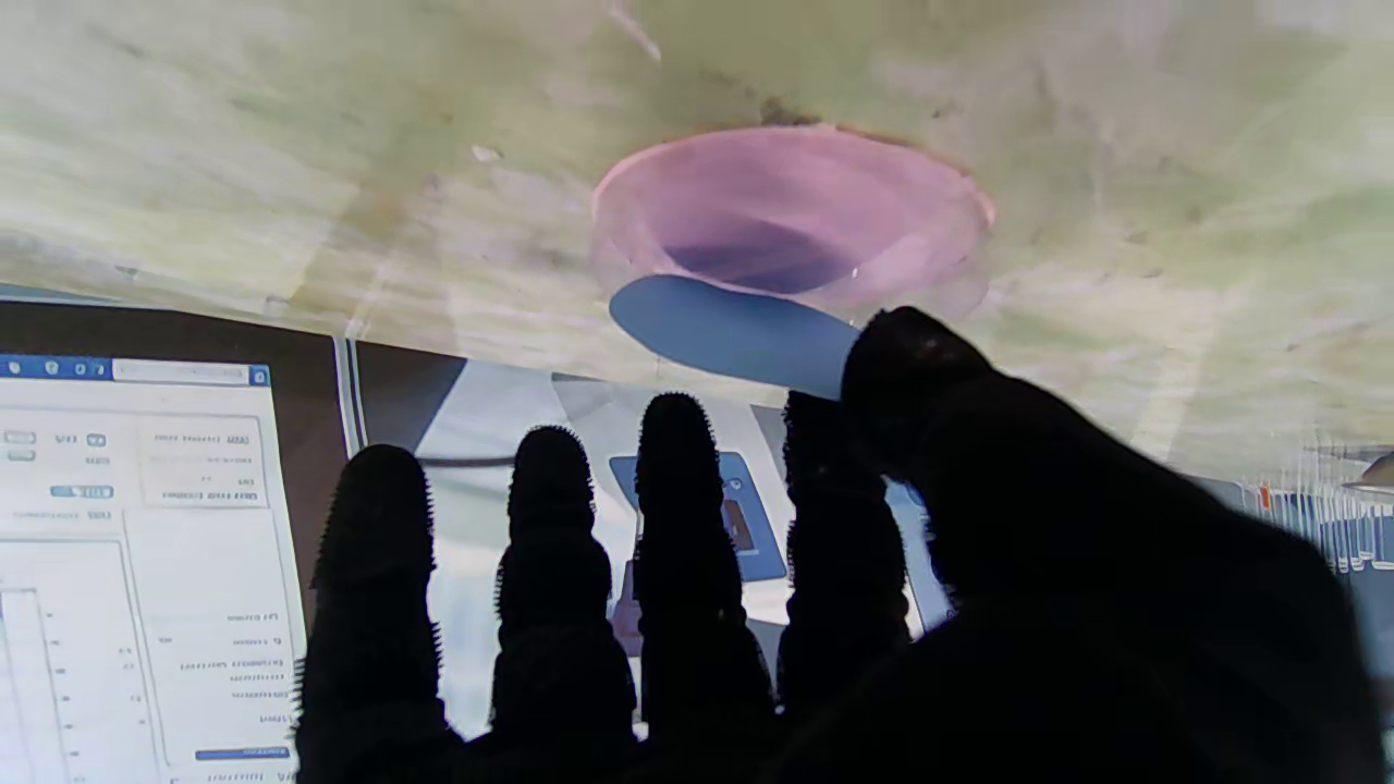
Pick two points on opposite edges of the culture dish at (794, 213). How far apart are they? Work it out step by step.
Real size ≈ 8.5 cm
Edge pixels: (594, 194), (984, 233)
Size in the image = √((984 - 594)² + (233 - 194)²) = 392 px
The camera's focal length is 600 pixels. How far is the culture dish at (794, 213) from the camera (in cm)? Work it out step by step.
Depth = focal length · real size / size in the image = 600 · 8.5 / 392 = 13.0 cm
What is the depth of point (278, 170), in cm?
13.3
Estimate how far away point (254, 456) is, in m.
0.363
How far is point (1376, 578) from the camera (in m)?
0.813
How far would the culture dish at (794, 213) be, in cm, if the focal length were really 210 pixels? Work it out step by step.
Depth = focal length · real size / size in the image = 210 · 8.5 / 392 = 4.6 cm
